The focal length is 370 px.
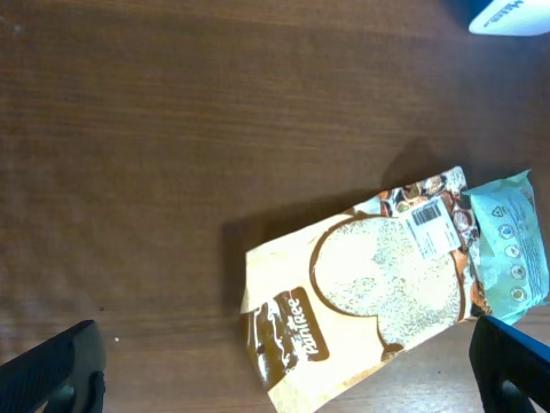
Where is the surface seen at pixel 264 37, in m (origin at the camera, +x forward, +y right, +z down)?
(0.319, -0.009, -0.145)

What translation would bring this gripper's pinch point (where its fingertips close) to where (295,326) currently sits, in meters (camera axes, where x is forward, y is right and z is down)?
(0.216, 0.014, 0.067)

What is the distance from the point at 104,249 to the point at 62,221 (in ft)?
0.130

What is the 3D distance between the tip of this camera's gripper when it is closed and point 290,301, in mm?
220

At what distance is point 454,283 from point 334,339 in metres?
0.120

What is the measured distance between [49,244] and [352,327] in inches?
10.25

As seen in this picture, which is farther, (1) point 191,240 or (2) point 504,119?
(2) point 504,119

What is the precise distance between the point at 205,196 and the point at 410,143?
192mm

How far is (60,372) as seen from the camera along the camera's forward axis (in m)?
0.079

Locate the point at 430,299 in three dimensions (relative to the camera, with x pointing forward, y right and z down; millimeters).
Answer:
(328, 140, 84)

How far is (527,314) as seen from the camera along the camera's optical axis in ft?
1.192

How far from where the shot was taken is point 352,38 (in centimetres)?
32.7

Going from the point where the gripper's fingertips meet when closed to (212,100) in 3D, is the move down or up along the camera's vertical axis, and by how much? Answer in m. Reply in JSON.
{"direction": "up", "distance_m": 0.123}

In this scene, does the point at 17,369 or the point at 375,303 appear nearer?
the point at 17,369

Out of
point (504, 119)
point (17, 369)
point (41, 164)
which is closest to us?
point (17, 369)

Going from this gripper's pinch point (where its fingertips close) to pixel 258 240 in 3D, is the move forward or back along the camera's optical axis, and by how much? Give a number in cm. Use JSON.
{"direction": "forward", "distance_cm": 23.2}

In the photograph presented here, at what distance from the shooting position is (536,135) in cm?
35.4

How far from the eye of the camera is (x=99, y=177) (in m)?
0.309

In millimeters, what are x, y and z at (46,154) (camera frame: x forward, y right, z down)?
(304, -183, -42)

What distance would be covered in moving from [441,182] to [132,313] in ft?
0.949

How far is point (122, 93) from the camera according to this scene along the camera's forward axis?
30.8 centimetres

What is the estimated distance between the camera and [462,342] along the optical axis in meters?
0.357

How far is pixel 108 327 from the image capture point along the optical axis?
0.316m

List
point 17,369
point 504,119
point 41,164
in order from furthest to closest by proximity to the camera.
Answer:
point 504,119 → point 41,164 → point 17,369

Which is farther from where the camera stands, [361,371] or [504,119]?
[504,119]

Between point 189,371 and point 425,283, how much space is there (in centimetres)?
22.3

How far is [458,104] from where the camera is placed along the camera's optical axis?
0.342 meters
